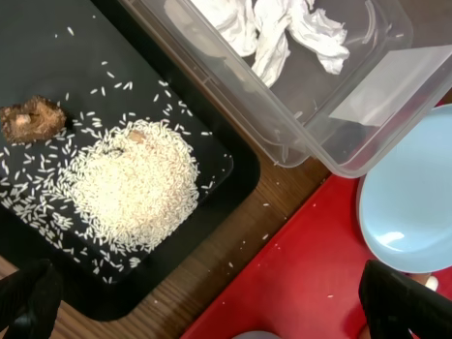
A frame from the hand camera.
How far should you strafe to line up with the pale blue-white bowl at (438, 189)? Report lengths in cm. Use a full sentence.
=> Lining my fingers up with the pale blue-white bowl at (438, 189) takes a sideways move of 25.6 centimeters right.
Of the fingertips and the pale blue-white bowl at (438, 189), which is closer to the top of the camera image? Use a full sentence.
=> The pale blue-white bowl at (438, 189) is nearer the top of the camera image than the fingertips.
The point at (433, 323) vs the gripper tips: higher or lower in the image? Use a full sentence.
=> The point at (433, 323) is lower in the image.
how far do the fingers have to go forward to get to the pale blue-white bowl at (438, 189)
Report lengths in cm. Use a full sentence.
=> The fingertips would come level with the pale blue-white bowl at (438, 189) after a forward move of 23.2 centimeters.
